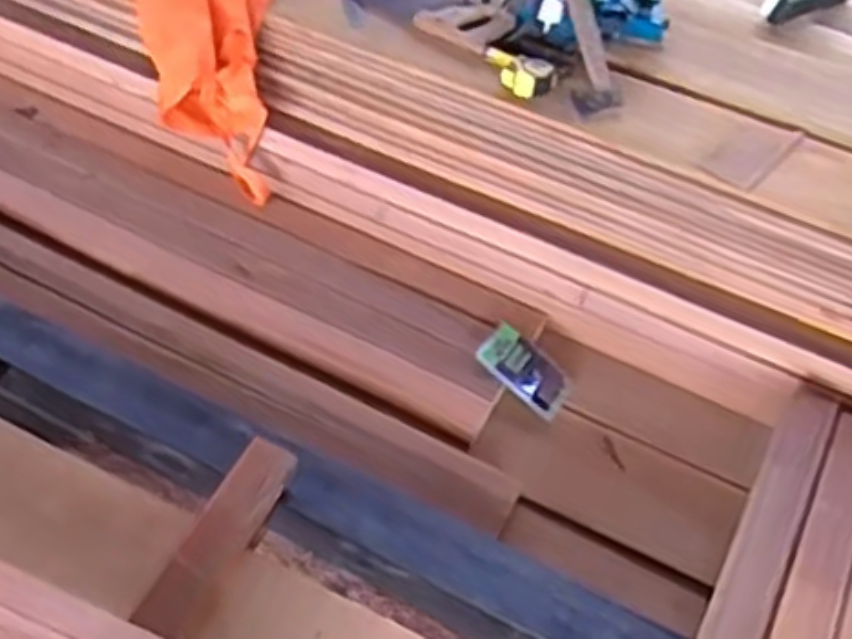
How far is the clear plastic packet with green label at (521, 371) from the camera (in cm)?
180.2
